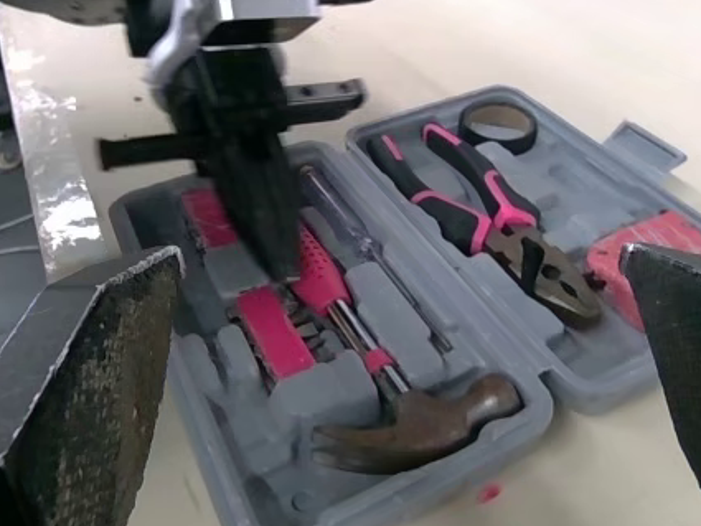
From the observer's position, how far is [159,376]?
0.09 m

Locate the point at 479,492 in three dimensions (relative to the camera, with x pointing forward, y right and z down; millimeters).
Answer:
(229, 44, 80)

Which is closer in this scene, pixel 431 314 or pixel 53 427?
pixel 53 427

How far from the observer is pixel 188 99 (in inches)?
10.67

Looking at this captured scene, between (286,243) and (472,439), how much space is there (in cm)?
10.7

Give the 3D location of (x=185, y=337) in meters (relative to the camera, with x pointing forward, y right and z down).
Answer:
(0.256, -0.066, 0.029)

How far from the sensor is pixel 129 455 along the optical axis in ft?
0.26

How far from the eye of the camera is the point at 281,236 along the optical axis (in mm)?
269

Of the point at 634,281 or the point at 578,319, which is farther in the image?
the point at 578,319

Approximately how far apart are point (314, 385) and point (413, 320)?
0.05 metres

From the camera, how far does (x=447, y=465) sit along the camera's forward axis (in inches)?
8.35

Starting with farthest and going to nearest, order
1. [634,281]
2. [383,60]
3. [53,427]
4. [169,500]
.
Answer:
1. [383,60]
2. [169,500]
3. [634,281]
4. [53,427]

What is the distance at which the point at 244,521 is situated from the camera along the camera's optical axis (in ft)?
0.65

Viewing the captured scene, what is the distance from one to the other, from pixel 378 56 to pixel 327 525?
0.36 m

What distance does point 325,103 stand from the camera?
0.29 metres

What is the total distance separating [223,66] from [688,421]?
22.6 centimetres

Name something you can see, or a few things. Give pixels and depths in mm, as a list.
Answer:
- black tape roll (503,127): 366 mm
- hammer (414,422): 223 mm

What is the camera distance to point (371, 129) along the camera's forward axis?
0.36m
